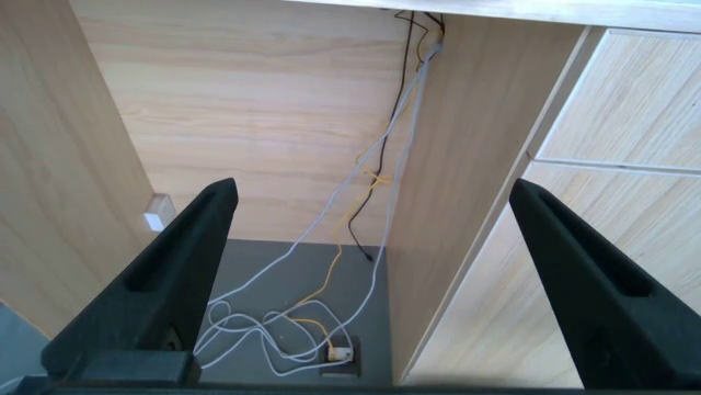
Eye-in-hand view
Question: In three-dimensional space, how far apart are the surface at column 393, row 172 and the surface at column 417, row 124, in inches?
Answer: Approx. 7.0 inches

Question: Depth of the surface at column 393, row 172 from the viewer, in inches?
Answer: Approx. 38.9 inches

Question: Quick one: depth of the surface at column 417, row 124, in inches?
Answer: Approx. 33.3 inches

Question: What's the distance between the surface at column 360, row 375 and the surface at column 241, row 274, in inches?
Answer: Approx. 18.0 inches

